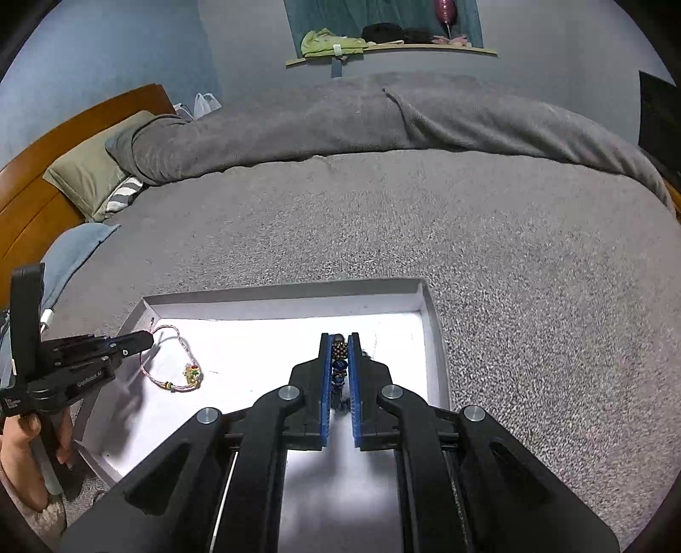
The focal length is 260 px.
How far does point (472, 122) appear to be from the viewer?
390mm

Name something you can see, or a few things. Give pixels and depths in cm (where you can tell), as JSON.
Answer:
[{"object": "tray", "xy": [434, 323], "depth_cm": 14.7}, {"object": "dark blue beaded bracelet", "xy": [339, 353]}, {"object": "wooden headboard", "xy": [38, 187]}]

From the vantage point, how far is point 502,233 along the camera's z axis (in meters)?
0.236

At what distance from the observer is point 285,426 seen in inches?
2.47

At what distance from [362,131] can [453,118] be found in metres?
0.187

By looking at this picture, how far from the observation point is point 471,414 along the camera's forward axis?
59 mm

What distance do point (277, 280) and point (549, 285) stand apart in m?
0.260

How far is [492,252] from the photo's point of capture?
8.64 inches

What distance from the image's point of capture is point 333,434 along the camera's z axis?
138mm

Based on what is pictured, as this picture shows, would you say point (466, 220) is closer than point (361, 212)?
Yes

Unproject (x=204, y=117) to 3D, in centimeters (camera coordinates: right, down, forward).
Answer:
(-62.3, -75.9, 94.5)

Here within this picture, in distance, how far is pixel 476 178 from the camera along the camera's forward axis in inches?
13.05

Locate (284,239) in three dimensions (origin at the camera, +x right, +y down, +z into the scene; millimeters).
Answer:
(-63, -48, 310)

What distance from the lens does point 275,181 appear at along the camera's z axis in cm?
46.2

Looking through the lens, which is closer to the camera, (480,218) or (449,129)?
(480,218)

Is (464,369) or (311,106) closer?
(464,369)

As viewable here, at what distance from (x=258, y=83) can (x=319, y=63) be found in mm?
544

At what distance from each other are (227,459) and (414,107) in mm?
561
